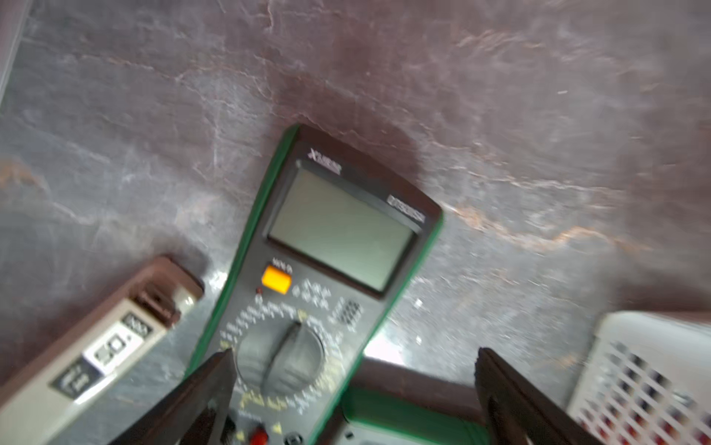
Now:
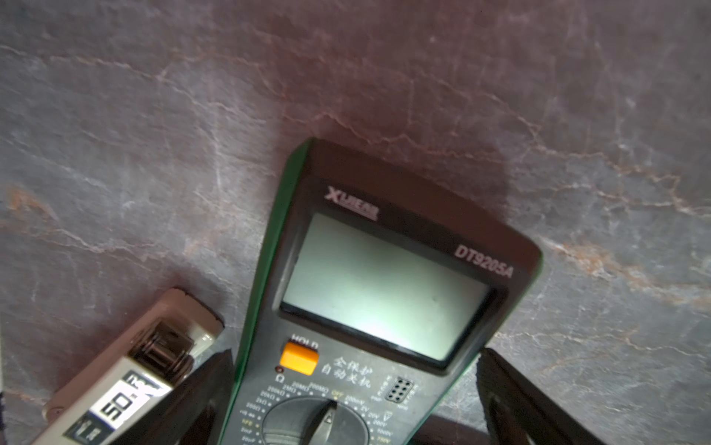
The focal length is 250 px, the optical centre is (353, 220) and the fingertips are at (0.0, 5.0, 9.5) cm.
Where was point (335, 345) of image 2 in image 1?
[304, 269]
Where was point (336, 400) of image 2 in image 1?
[300, 322]
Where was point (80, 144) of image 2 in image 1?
[92, 124]
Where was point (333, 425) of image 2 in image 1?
[296, 345]
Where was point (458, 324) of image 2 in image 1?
[391, 259]
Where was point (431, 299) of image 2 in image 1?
[373, 238]
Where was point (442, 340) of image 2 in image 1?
[380, 272]
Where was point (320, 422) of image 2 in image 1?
[285, 342]
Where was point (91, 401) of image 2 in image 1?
[86, 343]
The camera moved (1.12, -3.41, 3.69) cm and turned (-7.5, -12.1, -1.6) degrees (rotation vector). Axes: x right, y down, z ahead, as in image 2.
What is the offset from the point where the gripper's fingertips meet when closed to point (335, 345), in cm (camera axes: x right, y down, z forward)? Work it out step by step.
In image 1: (304, 269)
Lens distortion: small
Corrected for the turn = (304, 269) rotated by (7.5, 12.1, 1.6) degrees = (357, 234)
Parallax in y = 234 - 345 = -111 px
Pixels from centre = 234 - 220 = 14 px
Depth = (focal length × move down - pixels from centre × move ahead) / parallax = (250 × (-3.41) - 14 × 3.69) / (-111) = (-852.5 - 51.66) / (-111) = -904.16 / (-111) = 8.1 cm
Right of the camera ≈ -0.6 cm
Down from the camera ≈ 3.8 cm
From the fingertips = (right, down, depth) - fingertips = (-0.6, 3.8, 8.1) - (0.0, 5.0, 9.5) = (-0.6, -1.2, -1.4) cm
Between the fingers? maybe
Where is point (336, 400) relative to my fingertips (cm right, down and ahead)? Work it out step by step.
In image 1: (300, 322)
Lens distortion: small
Corrected for the turn = (300, 322) rotated by (7.5, 12.1, 1.6) degrees = (353, 283)
Parallax in y = 283 - 400 = -117 px
Pixels from centre = 283 - 220 = 63 px
Depth = (focal length × move down - pixels from centre × move ahead) / parallax = (250 × (-3.41) - 63 × 3.69) / (-117) = (-852.5 - 232.47) / (-117) = -1084.97 / (-117) = 9.3 cm
Right of the camera ≈ -0.6 cm
Down from the camera ≈ 6.2 cm
From the fingertips = (right, down, depth) - fingertips = (-0.6, 6.2, 9.3) - (0.0, 5.0, 9.5) = (-0.6, 1.2, -0.2) cm
Between the fingers? yes
